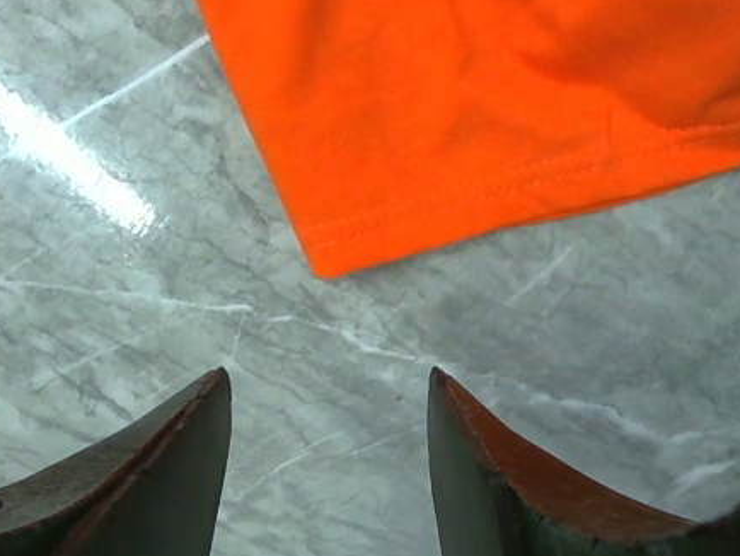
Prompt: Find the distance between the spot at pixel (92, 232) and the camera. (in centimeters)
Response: 23.1 cm

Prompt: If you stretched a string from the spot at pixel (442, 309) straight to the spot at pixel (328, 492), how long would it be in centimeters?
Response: 8.1 cm

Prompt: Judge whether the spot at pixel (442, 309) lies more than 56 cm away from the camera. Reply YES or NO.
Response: NO

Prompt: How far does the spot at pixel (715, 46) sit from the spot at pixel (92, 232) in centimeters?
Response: 20.2 cm

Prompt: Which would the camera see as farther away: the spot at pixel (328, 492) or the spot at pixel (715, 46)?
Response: the spot at pixel (328, 492)

